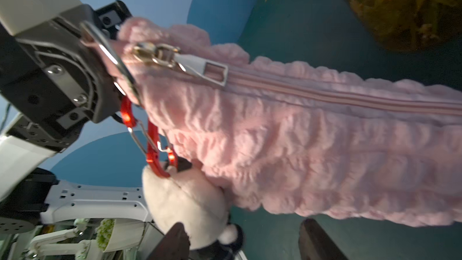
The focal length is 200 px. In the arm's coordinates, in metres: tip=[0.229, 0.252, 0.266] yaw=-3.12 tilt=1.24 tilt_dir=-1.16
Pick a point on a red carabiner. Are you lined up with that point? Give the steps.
Red carabiner: at (151, 151)
Where the gripper would land if it went straight down: (398, 253)
Gap right in the image ~ -0.043 m
Gap up in the image ~ 0.044 m
Image right, in the arm's axes = (cos(yaw), sin(yaw)) = (cos(-3.12), sin(-3.12)) = (-1.000, -0.022)
Image up, in the arm's axes = (-sin(yaw), cos(yaw)) = (0.022, -1.000)
Move = gap right * image right + gap up * image up = -0.043 * (-1.000, -0.022) + 0.044 * (0.022, -1.000) = (0.044, -0.043) m
Goal = tip + move = (0.229, 0.252) + (0.044, -0.043) = (0.273, 0.209) m
Length of the move = sqrt(0.044**2 + (-0.043)**2) = 0.062 m
Lined up (within 0.02 m)? 0.062 >= 0.02, so no
